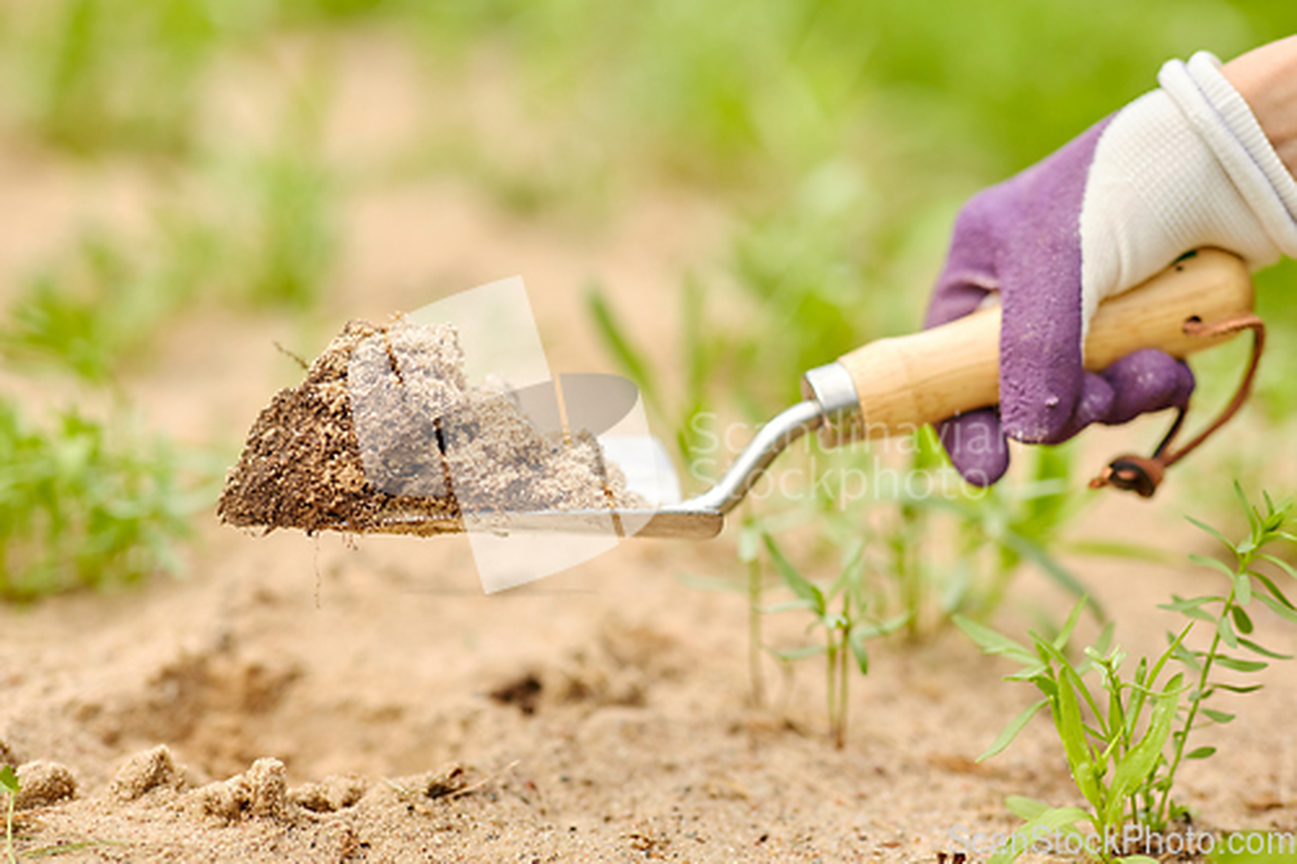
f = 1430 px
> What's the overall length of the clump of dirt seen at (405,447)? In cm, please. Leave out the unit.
9.9
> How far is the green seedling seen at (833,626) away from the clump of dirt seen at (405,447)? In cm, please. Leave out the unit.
13.8
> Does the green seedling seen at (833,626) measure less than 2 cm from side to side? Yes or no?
No
